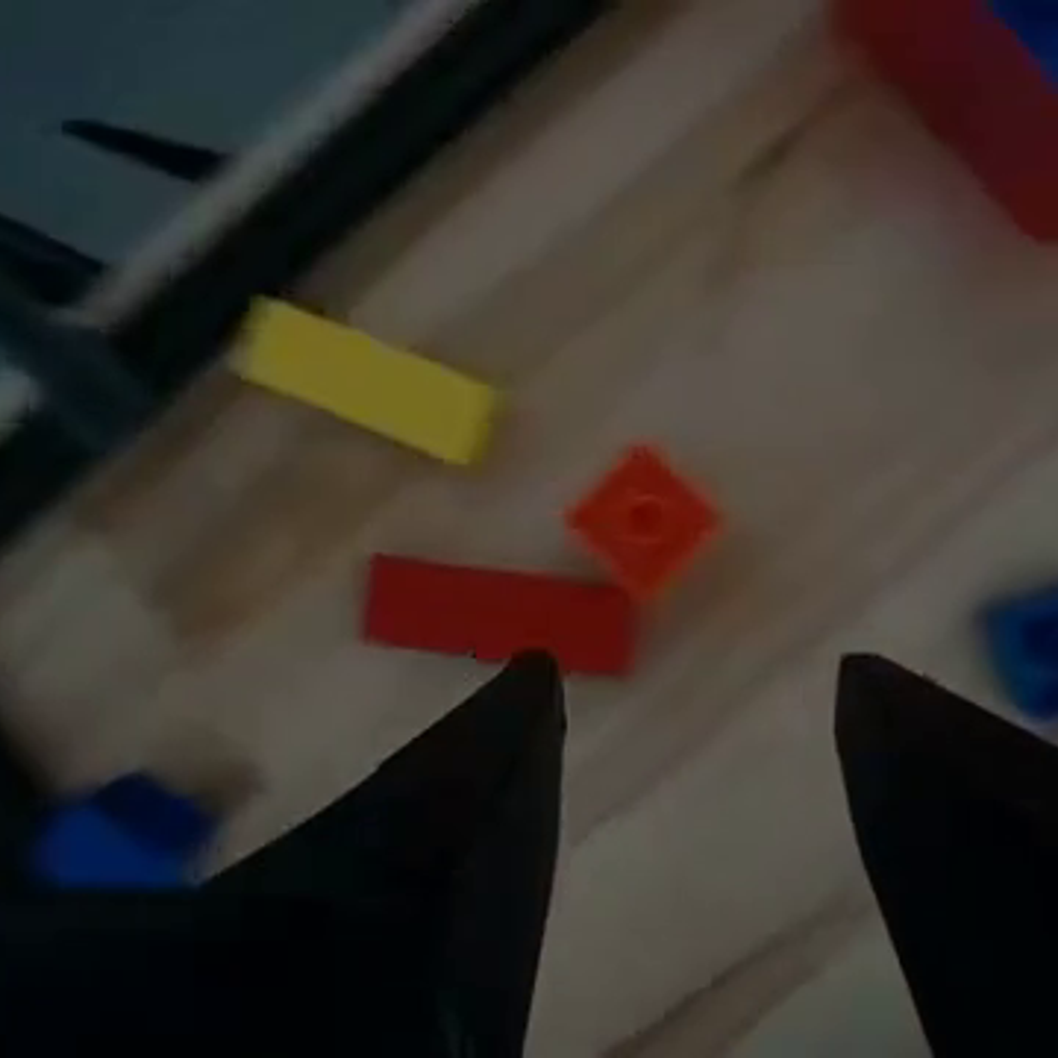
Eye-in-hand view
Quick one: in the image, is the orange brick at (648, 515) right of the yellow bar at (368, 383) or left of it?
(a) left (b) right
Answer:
b
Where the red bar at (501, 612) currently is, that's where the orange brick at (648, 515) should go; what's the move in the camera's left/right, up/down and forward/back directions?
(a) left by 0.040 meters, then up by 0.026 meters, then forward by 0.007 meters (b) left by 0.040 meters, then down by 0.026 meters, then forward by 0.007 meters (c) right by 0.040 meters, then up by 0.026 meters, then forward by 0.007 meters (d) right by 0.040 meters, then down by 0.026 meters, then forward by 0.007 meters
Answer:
b
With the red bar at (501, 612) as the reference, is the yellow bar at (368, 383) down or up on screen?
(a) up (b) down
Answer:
a
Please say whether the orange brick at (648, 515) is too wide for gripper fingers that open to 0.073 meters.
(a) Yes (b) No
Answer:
b
